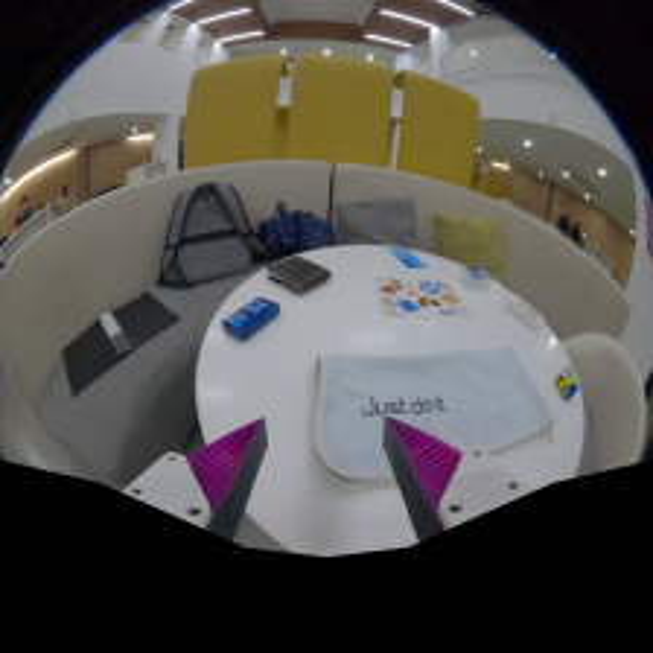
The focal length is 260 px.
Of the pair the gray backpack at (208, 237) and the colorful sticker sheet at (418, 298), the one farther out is the gray backpack.
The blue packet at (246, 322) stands 1 inch high.
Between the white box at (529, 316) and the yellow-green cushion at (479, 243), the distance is 31 inches.
